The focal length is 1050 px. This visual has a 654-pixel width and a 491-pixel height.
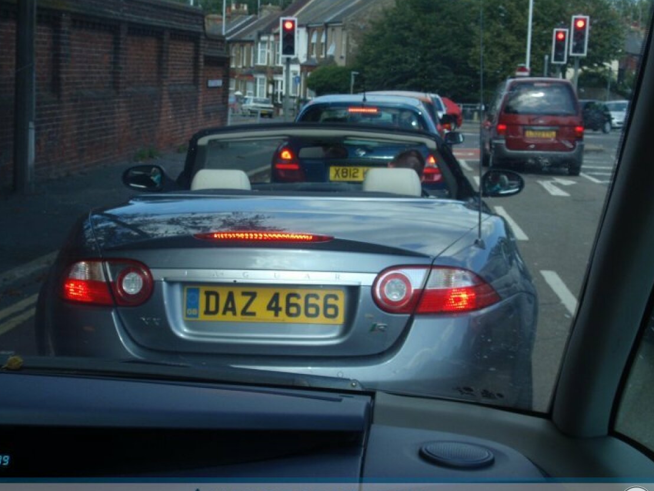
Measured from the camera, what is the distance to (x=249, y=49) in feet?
150

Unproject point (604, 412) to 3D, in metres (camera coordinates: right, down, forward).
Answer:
(0.66, 0.40, 2.49)

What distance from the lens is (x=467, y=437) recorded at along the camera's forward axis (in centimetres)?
243

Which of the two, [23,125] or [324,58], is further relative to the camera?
[324,58]

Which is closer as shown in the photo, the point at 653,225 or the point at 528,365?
the point at 653,225

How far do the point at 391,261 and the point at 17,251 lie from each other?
8.17m

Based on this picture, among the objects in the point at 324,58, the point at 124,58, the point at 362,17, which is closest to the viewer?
the point at 124,58

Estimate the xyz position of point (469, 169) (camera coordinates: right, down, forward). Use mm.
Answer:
(3325, -1776, 24547)

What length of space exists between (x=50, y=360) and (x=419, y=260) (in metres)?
1.39

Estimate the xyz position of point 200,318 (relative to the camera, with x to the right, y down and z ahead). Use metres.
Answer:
(-0.40, 0.23, 3.36)

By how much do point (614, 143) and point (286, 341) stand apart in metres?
1.22

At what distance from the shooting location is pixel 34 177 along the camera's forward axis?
1613cm

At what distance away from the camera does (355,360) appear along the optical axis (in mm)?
3321

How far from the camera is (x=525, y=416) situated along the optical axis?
2.69m

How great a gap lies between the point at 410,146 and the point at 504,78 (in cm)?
1540

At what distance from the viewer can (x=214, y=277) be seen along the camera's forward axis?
3.31m

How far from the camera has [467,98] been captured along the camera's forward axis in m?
18.5

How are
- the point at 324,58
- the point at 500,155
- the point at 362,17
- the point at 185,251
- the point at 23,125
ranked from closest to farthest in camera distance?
1. the point at 185,251
2. the point at 23,125
3. the point at 500,155
4. the point at 362,17
5. the point at 324,58

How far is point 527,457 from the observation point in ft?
7.91

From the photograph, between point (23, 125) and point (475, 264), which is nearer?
point (475, 264)

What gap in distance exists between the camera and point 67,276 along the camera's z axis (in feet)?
11.7

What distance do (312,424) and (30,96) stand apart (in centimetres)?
1354

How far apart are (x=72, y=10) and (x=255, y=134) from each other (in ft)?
48.1
